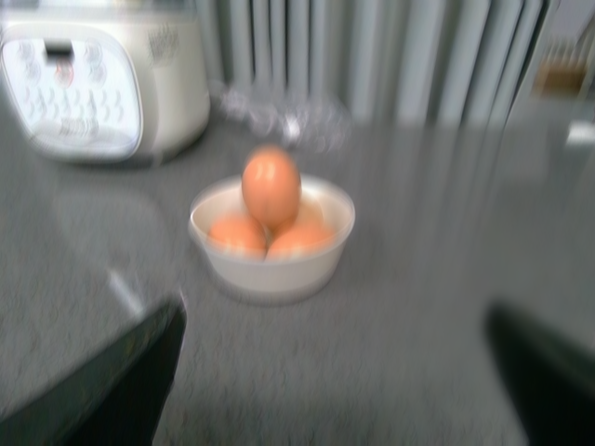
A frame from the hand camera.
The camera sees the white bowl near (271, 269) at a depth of 22.8 cm.
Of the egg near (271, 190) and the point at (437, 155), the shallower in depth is the egg near (271, 190).
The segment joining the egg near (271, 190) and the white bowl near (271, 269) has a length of 5.7 cm.
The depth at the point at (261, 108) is 60.7 cm.
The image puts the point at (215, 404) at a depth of 18.9 cm.
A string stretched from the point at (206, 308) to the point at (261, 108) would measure 43.6 cm.
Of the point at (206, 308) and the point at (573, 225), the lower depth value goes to the point at (206, 308).
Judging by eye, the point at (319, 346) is 22.2 cm from the camera.
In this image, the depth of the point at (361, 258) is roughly 30.1 cm.
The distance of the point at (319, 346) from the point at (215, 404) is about 6.8 cm.
